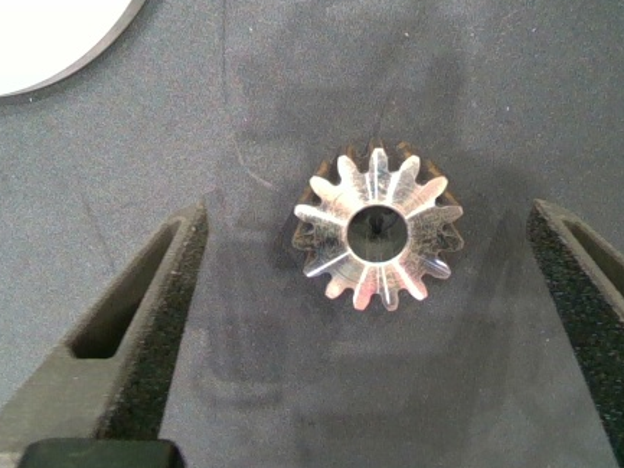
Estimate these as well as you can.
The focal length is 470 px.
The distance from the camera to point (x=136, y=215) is 5.7 inches.
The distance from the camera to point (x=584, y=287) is 3.6 inches.
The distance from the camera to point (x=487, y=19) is 4.7 inches.
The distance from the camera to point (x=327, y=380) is 6.3 inches.
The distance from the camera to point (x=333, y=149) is 5.3 inches.
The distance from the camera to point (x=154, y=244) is 4.2 inches.
